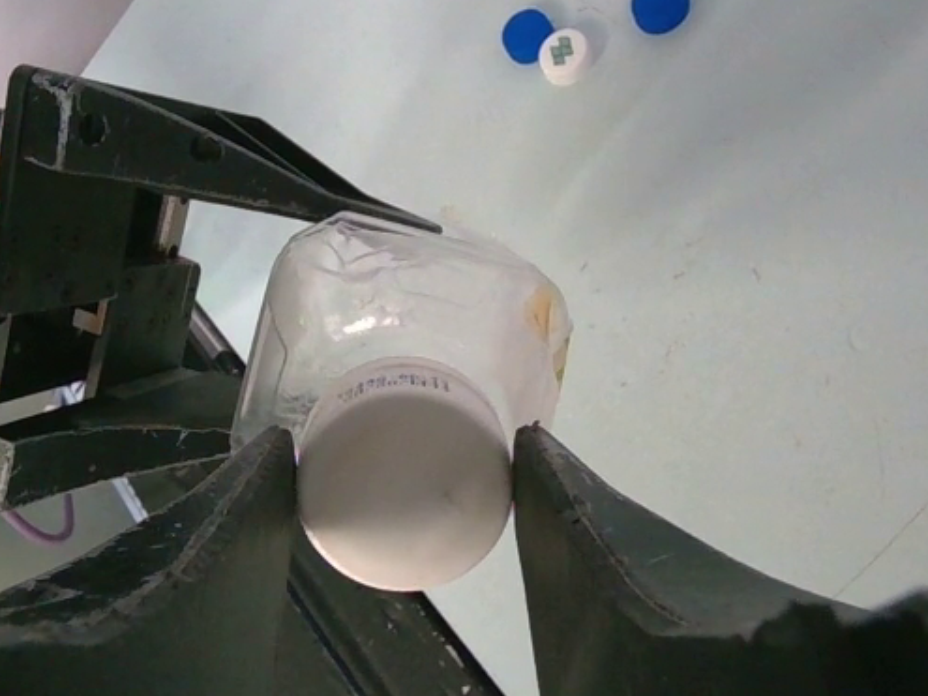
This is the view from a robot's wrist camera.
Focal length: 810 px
Question: Is the gripper's aim off from the bottle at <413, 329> by more than 0.75 inches? (Y/N)
Answer: N

Question: Camera stays still; the blue cap at <660, 4> moves. Right or left to be horizontally centred?
Answer: left

Question: what's the camera-frame offset from the white cap at <402, 441> to the bottle at <413, 329> (left/right, up/down, forward/back)? Measure in inches.
Answer: 0.1 to the right / 0.8 up / 1.5 forward

Question: When the blue cap at <660, 4> is moved over to the white cap at <402, 441>, does it end up farther from the camera or closer to it?
Answer: closer

